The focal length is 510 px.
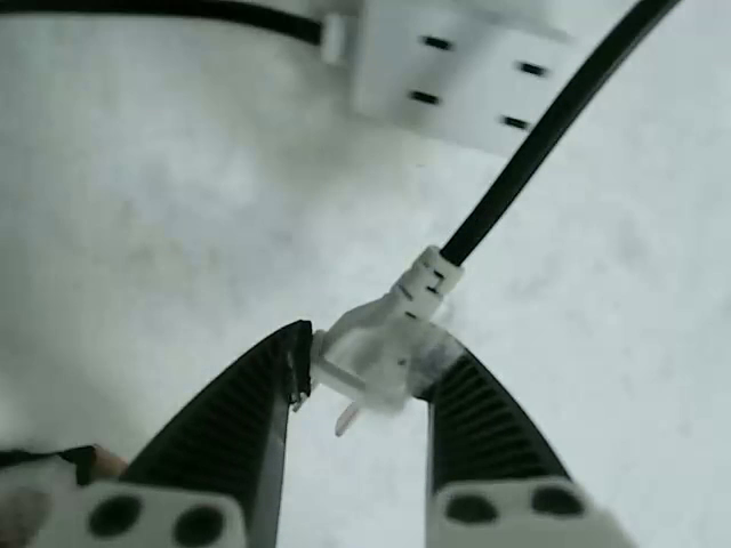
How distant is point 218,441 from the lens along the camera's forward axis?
9.0 centimetres

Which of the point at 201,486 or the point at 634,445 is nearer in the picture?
the point at 201,486

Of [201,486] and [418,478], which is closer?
[201,486]

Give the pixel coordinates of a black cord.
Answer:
[537,150]

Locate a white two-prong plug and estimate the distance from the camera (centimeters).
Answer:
(369, 356), 11.7 centimeters

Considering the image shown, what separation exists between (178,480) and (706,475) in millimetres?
203

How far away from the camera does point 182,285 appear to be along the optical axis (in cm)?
16.8

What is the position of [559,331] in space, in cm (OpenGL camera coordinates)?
(6.1, -1.9, -17.1)

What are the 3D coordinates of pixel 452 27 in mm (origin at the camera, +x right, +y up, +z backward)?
(17, 54, -114)

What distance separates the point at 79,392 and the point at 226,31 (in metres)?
0.139

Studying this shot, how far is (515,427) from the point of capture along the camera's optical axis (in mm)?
95

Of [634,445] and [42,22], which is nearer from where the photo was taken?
[42,22]

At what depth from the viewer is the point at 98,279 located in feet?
0.551

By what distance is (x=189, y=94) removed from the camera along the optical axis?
141 mm

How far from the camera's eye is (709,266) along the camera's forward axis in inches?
6.26

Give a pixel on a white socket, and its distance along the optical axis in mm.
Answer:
(457, 64), 117 mm

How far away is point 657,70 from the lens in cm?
13.5

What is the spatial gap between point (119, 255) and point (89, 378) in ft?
0.177

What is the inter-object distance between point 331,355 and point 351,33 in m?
0.076

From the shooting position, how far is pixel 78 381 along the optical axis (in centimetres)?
18.8
